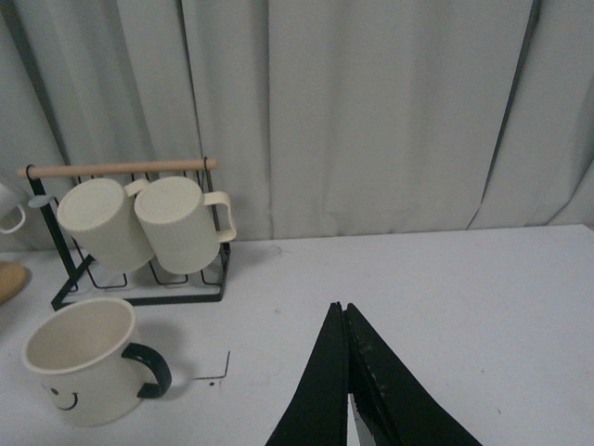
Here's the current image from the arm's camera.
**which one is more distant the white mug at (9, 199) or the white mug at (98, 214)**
the white mug at (9, 199)

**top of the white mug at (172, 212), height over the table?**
6.5 inches

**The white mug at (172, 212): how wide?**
4.0 inches

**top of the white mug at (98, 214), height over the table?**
6.6 inches

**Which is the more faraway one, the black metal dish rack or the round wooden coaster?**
the round wooden coaster

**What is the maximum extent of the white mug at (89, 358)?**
4.6 inches

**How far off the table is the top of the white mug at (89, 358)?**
3.6 inches

